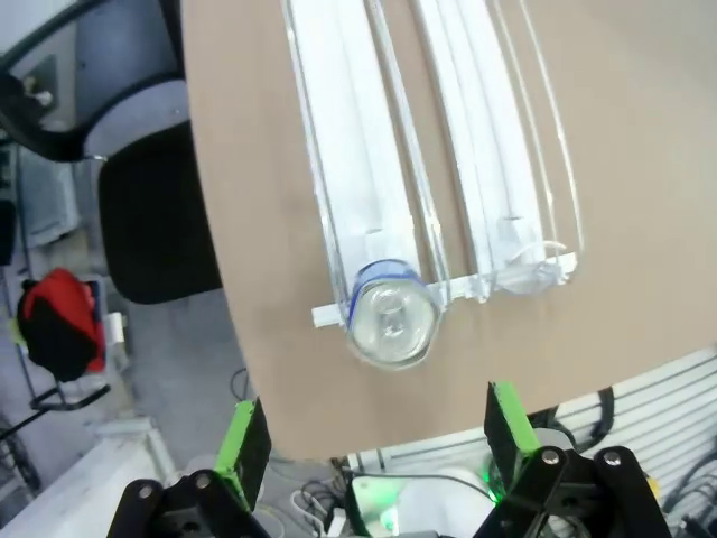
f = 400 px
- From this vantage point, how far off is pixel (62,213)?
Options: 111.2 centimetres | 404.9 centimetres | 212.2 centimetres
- 111.2 centimetres
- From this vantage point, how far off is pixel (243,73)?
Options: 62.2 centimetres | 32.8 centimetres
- 32.8 centimetres
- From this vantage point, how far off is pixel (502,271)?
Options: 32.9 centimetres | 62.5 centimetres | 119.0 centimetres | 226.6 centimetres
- 32.9 centimetres
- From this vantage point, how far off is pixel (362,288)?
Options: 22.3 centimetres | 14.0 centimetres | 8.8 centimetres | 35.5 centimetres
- 22.3 centimetres
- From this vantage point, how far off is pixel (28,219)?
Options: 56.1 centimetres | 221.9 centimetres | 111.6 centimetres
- 111.6 centimetres
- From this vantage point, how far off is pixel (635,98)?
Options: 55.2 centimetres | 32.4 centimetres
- 32.4 centimetres
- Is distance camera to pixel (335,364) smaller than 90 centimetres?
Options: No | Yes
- Yes
